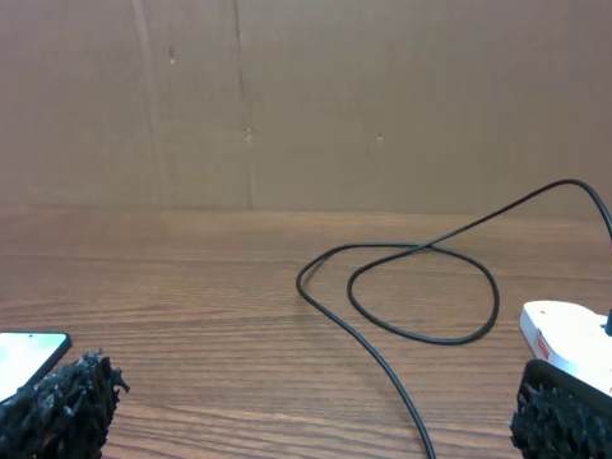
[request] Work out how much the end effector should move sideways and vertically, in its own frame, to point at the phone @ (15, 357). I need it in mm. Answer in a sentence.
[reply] You'd move 262 millimetres left and 176 millimetres down.
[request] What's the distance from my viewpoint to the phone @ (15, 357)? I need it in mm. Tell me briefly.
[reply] About 350 millimetres.
